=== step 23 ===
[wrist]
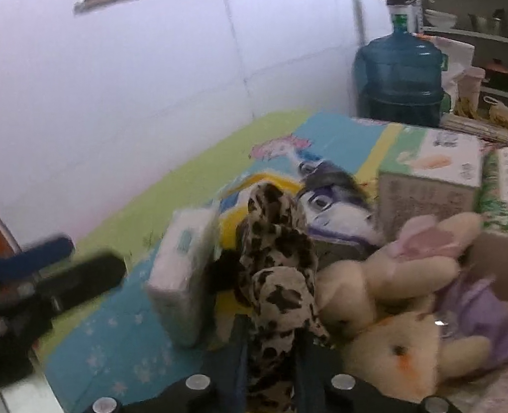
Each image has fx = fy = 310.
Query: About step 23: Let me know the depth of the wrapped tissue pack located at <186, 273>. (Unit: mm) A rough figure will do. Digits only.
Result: 134
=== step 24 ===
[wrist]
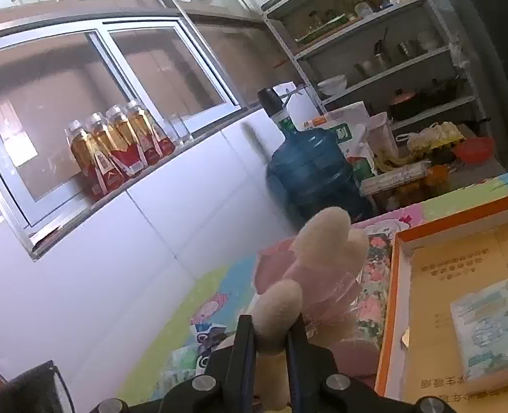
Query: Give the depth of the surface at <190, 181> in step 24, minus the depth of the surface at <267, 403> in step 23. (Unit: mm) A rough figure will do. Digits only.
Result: 700
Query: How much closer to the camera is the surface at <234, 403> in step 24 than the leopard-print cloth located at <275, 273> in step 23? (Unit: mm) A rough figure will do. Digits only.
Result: 45
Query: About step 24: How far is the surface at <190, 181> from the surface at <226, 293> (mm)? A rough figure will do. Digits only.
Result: 377
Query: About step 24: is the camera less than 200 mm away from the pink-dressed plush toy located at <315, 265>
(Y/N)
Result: Y
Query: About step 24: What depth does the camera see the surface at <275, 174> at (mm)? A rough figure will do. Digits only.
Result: 1102
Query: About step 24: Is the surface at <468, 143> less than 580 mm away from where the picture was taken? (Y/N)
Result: N
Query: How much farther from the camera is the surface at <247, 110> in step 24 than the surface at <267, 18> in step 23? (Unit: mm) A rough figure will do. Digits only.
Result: 688
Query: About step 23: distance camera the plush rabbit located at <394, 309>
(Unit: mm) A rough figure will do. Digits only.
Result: 137
